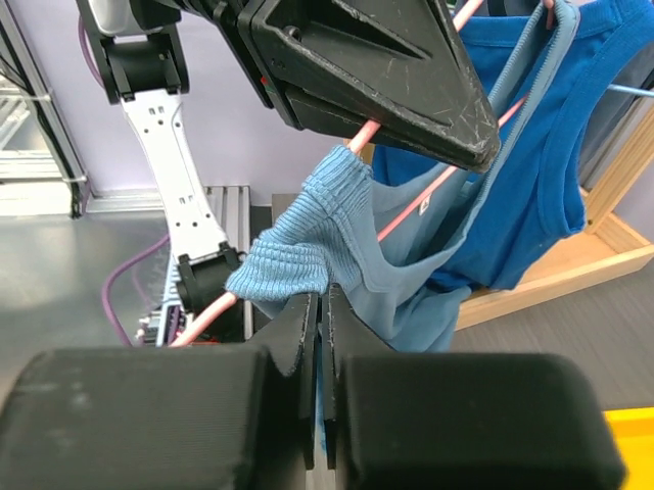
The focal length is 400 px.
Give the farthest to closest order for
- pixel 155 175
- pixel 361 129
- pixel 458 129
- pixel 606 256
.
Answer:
pixel 606 256 → pixel 155 175 → pixel 361 129 → pixel 458 129

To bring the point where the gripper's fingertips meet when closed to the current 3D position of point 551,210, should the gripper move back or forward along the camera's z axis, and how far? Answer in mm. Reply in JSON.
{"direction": "forward", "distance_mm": 250}

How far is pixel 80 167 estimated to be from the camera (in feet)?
2.236

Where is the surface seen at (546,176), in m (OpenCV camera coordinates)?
(0.211, -0.067, 0.386)

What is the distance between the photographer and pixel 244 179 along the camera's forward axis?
78.2 cm

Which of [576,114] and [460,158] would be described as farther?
[576,114]

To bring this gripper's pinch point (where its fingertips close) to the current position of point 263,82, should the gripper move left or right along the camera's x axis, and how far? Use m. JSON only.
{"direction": "left", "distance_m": 0.023}

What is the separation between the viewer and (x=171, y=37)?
44.0cm

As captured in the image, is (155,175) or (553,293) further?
(553,293)

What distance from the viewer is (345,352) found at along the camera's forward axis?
82mm

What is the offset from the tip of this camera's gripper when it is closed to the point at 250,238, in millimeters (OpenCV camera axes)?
(-135, -29, 560)

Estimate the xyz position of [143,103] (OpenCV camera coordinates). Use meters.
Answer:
(-0.202, -0.154, 0.434)

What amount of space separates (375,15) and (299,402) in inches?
4.63

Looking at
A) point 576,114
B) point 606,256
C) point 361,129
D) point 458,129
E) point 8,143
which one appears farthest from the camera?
point 8,143

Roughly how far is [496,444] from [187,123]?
0.736 m

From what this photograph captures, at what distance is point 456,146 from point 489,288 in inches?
20.07

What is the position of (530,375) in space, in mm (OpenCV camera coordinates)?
(17, 11, 33)

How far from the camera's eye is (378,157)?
48.0 cm

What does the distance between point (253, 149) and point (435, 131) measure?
0.660m

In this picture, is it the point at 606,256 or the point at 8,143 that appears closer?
the point at 606,256

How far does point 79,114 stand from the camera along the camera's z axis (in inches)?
25.04

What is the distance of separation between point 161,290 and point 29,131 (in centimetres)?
57.8

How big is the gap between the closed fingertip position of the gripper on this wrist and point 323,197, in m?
0.041

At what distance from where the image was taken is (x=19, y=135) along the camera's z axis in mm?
853

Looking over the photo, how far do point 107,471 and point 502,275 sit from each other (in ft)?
1.785

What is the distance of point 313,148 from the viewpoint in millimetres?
754

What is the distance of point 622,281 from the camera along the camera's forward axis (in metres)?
0.685
